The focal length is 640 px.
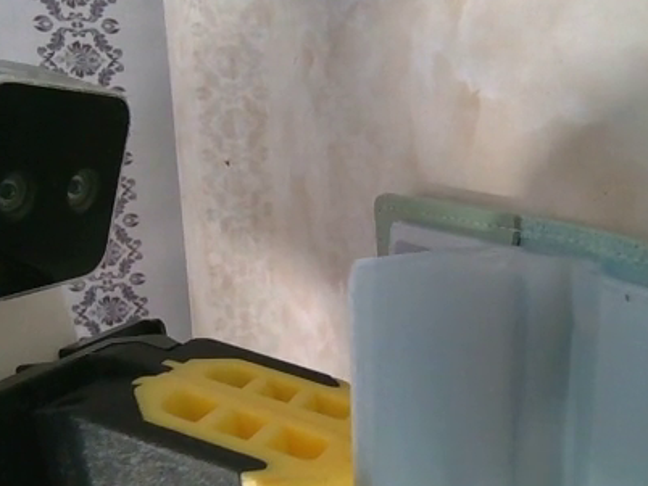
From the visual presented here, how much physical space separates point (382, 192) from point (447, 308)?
0.088 metres

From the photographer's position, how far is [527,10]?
0.121m

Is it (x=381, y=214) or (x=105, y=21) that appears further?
(x=105, y=21)

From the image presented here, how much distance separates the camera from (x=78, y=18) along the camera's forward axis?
1.962 ft

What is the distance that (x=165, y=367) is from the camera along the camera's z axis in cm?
14.4

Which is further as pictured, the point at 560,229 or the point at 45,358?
the point at 45,358

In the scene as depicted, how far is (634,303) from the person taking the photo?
98mm

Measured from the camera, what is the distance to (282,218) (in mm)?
289

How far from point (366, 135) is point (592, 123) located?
0.312 feet

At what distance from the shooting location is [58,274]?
5.70 inches

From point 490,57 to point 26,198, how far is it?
0.098 m

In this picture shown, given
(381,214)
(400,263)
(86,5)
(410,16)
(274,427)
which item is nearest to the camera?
(400,263)

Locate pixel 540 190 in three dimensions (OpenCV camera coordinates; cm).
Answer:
(4.2, -1.0, 12.1)

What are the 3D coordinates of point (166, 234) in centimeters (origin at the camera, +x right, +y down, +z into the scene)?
(-15.5, -0.8, 64.5)

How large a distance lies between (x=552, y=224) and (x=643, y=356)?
0.031 metres

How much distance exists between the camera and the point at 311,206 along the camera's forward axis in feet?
0.818

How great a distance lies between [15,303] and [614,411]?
0.141 m

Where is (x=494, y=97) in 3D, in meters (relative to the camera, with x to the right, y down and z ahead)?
(0.036, -0.030, 0.133)

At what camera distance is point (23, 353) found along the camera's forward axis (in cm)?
16.4

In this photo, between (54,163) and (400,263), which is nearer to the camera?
(400,263)

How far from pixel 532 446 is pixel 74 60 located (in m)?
0.590

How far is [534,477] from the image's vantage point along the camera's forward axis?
0.374ft

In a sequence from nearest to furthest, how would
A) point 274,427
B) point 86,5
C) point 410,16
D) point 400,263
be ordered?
point 400,263 → point 274,427 → point 410,16 → point 86,5
